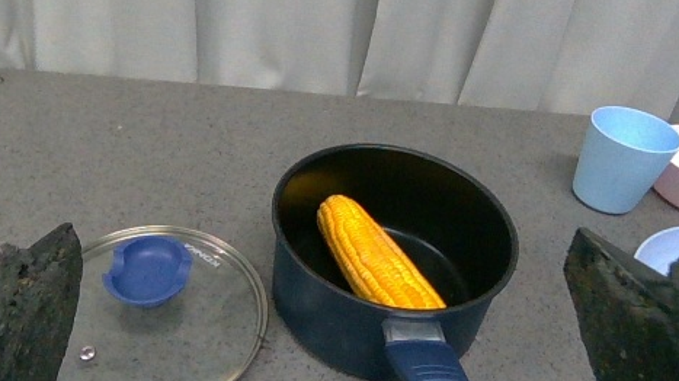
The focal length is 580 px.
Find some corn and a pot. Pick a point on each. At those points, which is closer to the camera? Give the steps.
Corn: at (384, 277), depth: about 38.6 cm
Pot: at (442, 217), depth: about 47.5 cm
Depths: 38.6 < 47.5
Closer: corn
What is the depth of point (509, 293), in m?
0.468
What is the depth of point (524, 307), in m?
0.456
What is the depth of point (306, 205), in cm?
46.7
